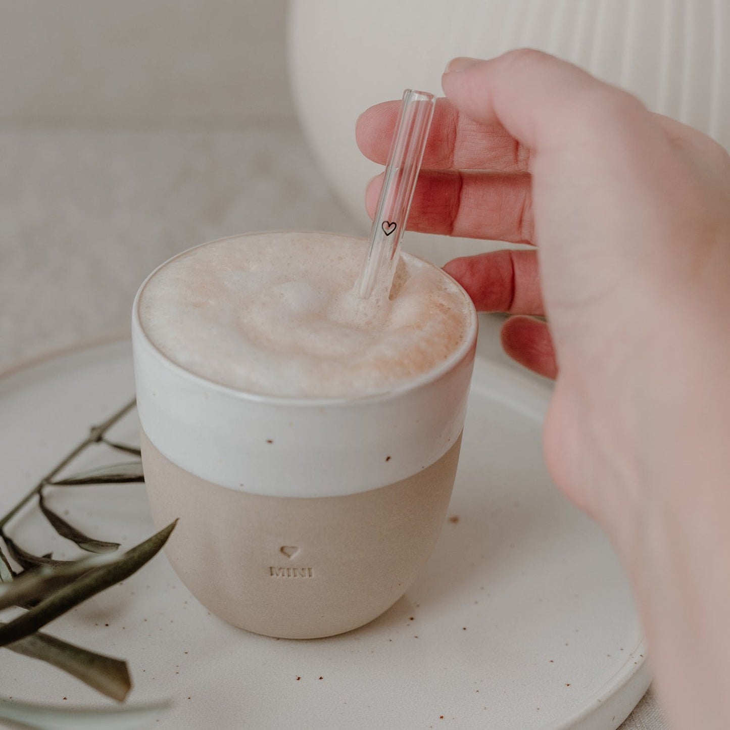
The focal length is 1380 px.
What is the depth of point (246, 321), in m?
0.326
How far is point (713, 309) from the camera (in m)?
0.281
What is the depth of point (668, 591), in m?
0.278
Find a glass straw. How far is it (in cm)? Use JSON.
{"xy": [397, 193], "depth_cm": 35.5}
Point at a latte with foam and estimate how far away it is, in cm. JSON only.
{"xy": [298, 425], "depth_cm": 30.1}
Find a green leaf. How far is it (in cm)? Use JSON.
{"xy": [79, 664], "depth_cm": 31.3}
